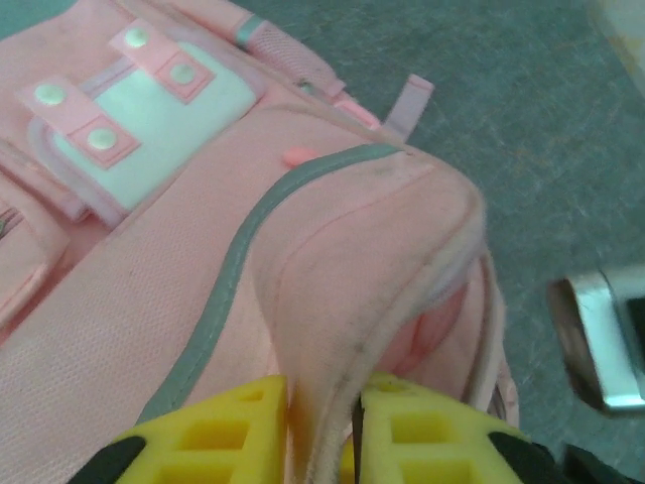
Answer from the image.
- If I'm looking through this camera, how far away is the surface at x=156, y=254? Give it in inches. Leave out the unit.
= 7
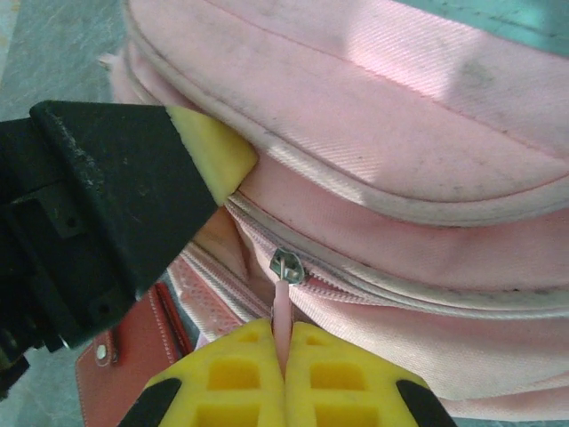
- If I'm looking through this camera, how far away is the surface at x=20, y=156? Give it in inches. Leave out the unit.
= 3
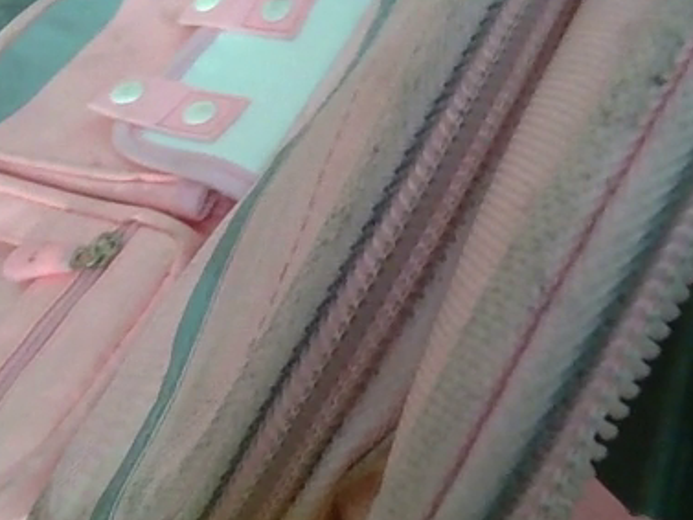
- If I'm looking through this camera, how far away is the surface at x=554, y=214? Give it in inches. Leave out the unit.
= 2
